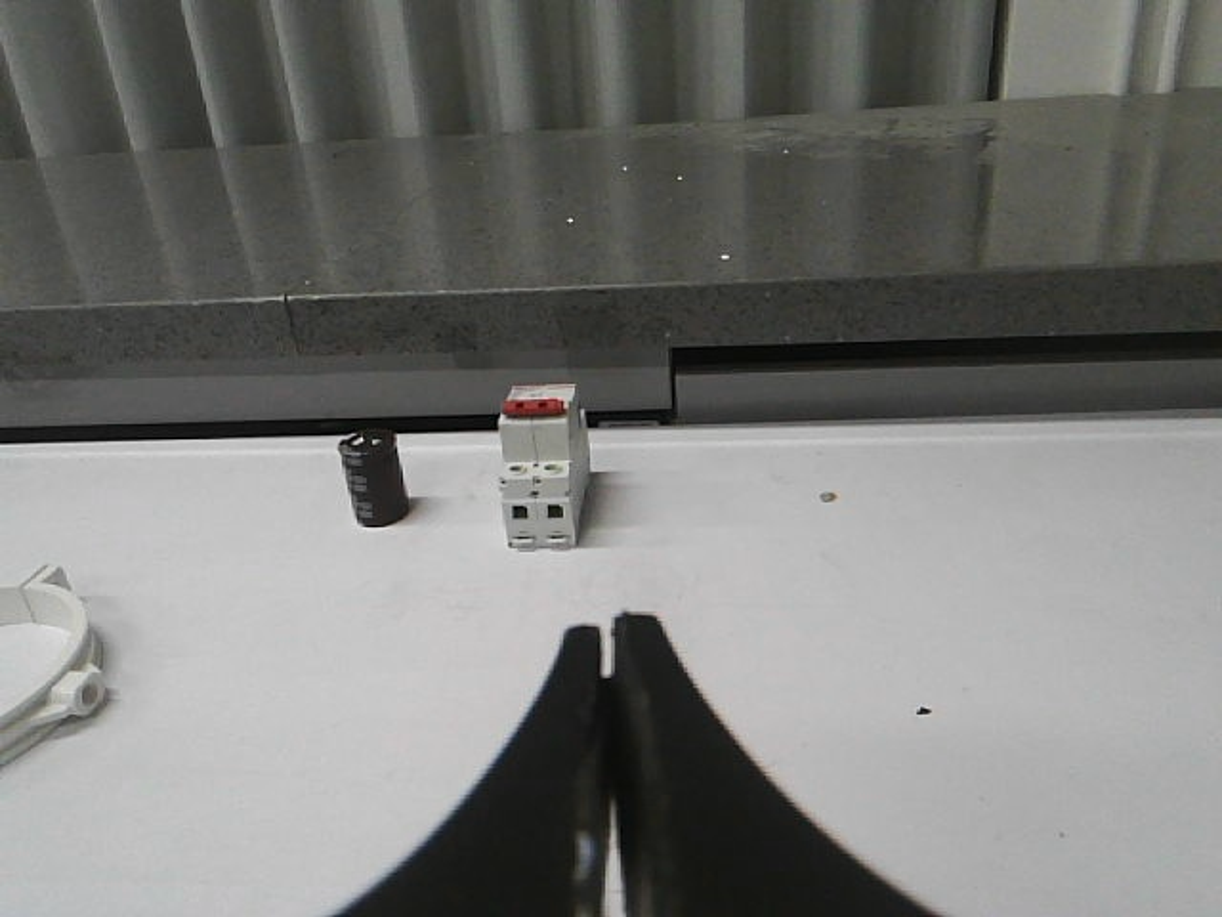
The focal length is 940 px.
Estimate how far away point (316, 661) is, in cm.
41.3
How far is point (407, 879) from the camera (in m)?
0.065
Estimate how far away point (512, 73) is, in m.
1.076
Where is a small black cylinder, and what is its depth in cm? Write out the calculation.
Position in the image: (367, 453)
Endpoints: (363, 430), (384, 523)
Apparent size = √((384 - 363)² + (523 - 430)²) = 95 px
True size ≈ 5.1 cm
Depth = focal length · true size / apparent size = 940 · 5.1 / 95 = 50.5 cm
